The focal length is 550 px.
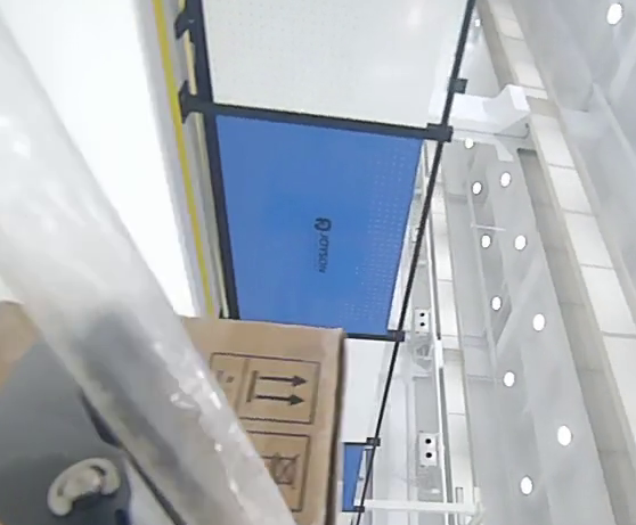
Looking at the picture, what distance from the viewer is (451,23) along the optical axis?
2.19 metres

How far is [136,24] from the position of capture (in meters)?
1.99

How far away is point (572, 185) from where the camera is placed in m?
6.55

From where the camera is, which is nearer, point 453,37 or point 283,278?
point 453,37

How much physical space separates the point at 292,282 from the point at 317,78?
1192mm

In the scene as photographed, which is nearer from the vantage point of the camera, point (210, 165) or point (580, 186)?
point (210, 165)

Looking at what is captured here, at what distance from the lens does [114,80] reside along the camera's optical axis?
1.89 meters

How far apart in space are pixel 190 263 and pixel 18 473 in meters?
2.78

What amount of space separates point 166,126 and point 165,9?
42.4 centimetres

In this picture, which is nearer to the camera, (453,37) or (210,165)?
(453,37)

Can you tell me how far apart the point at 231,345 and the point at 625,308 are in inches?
246.57

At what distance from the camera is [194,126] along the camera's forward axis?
2639 millimetres

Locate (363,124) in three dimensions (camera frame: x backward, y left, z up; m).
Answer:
(-2.482, -0.204, 0.608)

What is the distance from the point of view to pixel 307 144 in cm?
257.8

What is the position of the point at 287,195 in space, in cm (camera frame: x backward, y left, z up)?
(-277.7, 14.0, 32.7)

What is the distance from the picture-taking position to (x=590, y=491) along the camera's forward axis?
16.105ft

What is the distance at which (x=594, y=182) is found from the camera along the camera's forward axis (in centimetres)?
643.6

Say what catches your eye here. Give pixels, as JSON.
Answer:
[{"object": "clear film strip", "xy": [60, 180]}]
